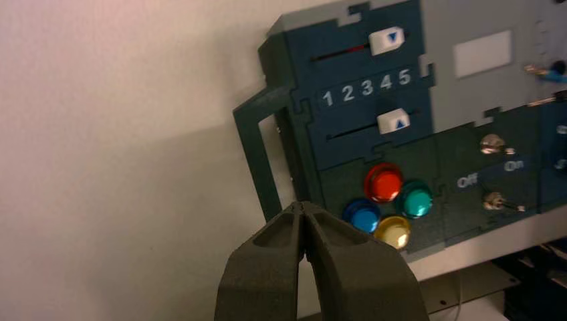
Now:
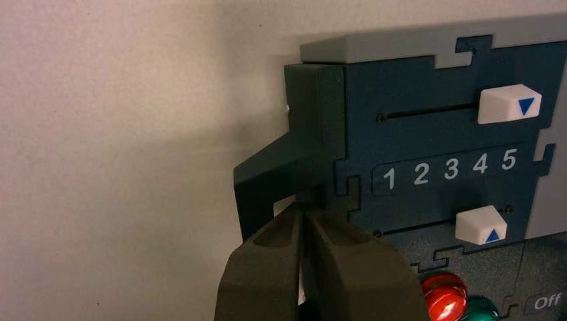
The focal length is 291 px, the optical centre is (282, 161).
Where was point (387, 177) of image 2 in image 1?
[326, 98]
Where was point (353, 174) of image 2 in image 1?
[303, 98]
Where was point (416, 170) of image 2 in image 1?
[344, 91]
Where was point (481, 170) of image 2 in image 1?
[388, 86]
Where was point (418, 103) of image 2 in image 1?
[334, 48]
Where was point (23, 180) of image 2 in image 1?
[92, 157]
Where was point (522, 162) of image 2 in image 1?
[414, 78]
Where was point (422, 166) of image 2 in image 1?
[347, 88]
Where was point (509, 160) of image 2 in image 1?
[404, 77]
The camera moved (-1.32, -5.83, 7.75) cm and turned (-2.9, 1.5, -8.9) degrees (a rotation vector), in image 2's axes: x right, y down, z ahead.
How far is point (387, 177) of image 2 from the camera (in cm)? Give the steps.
In image 1: (326, 98)
Lens distortion: small
Corrected for the turn = (326, 98) rotated by (2.9, -1.5, 8.9) degrees = (329, 90)
Parallax in y = 90 - 177 = -87 px
Pixels from centre = 90 - 161 = -71 px
Depth = (focal length * move down - pixels from centre * move ahead) / parallax = (291 * (-5.83) - (-71) * 7.75) / (-87) = (-1696.53 - (-550.25)) / (-87) = -1146.28 / (-87) = 13.2 cm
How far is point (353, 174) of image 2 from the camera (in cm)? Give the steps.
In image 1: (303, 98)
Lens distortion: small
Corrected for the turn = (303, 98) rotated by (2.9, -1.5, 8.9) degrees = (306, 86)
Parallax in y = 86 - 174 = -88 px
Pixels from centre = 86 - 161 = -75 px
Depth = (focal length * move down - pixels from centre * move ahead) / parallax = (291 * (-5.83) - (-75) * 7.75) / (-88) = (-1696.53 - (-581.25)) / (-88) = -1115.28 / (-88) = 12.7 cm
